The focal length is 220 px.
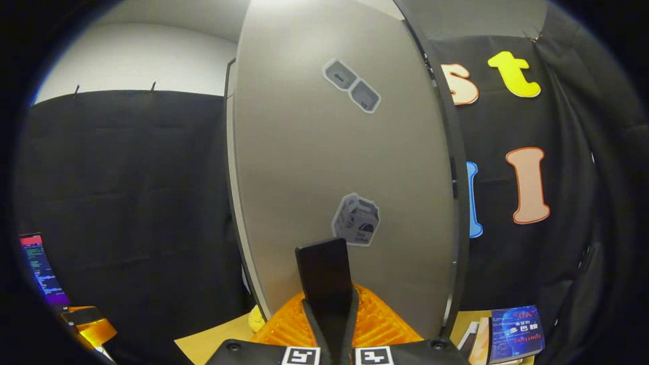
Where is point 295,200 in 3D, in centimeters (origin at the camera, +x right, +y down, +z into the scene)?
(-1.9, 1.3, 13.9)

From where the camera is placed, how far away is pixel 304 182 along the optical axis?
143 mm

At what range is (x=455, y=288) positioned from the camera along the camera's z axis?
232mm

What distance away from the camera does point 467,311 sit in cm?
61.0

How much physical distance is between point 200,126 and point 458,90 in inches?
53.56

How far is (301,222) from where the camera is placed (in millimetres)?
139

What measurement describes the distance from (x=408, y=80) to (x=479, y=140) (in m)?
0.618

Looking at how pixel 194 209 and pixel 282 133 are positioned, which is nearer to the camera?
pixel 282 133

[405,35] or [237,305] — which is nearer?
[405,35]

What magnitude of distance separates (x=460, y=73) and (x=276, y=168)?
2.971ft

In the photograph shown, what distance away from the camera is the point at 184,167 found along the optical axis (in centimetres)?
104.7

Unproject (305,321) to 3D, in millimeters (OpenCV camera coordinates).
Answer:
(-11, 82, 92)

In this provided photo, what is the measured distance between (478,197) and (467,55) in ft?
2.226

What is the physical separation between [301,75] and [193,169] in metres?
1.183

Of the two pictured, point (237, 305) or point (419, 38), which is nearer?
point (419, 38)

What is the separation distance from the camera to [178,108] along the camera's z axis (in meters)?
1.035

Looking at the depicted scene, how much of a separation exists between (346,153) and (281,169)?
51 millimetres

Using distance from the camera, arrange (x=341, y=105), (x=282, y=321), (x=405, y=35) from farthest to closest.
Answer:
1. (x=405, y=35)
2. (x=341, y=105)
3. (x=282, y=321)

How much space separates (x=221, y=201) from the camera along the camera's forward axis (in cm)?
110.8

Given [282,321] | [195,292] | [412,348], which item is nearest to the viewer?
[412,348]

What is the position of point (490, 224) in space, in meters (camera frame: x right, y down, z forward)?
(0.593, 0.163, 0.597)

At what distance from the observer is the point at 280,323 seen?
89mm

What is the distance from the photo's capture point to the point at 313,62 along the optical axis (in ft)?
0.501
